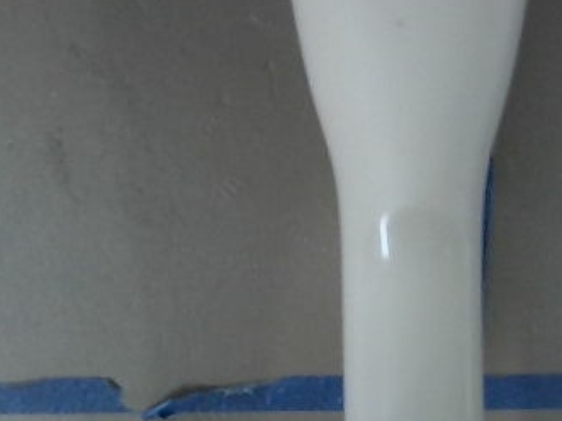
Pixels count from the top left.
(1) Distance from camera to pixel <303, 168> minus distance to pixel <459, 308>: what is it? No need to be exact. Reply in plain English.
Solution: The gap is 6 centimetres.
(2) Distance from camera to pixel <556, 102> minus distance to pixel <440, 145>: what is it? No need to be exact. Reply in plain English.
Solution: The gap is 6 centimetres.
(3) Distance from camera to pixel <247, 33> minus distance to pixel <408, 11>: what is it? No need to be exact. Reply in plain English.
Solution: The gap is 6 centimetres.
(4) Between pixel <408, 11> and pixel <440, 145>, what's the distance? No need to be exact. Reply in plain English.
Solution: They're about 2 centimetres apart.
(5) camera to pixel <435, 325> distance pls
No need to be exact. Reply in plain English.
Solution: It's about 11 centimetres away.
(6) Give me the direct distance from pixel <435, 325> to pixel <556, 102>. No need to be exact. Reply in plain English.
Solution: Around 8 centimetres, point to point.
